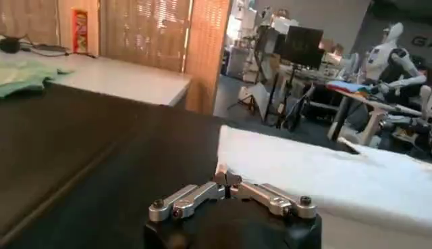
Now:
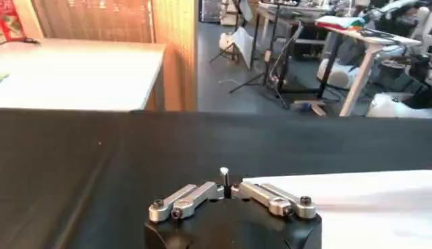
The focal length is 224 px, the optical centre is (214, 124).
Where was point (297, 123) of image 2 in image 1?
[288, 135]
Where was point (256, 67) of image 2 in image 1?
[269, 119]
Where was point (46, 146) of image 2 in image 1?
[97, 111]
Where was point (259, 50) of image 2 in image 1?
[274, 106]
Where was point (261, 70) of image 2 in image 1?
[274, 121]
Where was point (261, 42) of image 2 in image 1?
[277, 99]
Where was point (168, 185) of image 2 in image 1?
[181, 145]
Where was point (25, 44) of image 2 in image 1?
[86, 57]
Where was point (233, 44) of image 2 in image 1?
[250, 97]
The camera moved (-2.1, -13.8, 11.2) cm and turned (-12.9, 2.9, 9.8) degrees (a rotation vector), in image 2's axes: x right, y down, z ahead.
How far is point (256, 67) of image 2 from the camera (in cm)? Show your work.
Match in image 1: (269, 119)
Lens distortion: small
With the camera's turn undone = (269, 119) rotated by (12.9, -2.9, -9.8) degrees = (253, 59)
Shift in y = 59 - 67 = -8 px, too small to triangulate
Estimated depth ≈ 333.4 cm
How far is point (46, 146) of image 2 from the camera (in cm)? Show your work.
Match in image 1: (97, 111)
Lens distortion: small
With the camera's turn undone = (97, 111) rotated by (12.9, -2.9, -9.8) degrees = (73, 81)
Shift in y = 81 - 146 = -65 px
Pixels from centre = 81 - 124 = -43 px
Depth = (focal length * move down - pixels from centre * move ahead) / shift = (224 * (-13.8) - (-43) * 11.2) / (-65) = (-3091.2 - (-481.6)) / (-65) = -2609.6 / (-65) = 40.1 cm
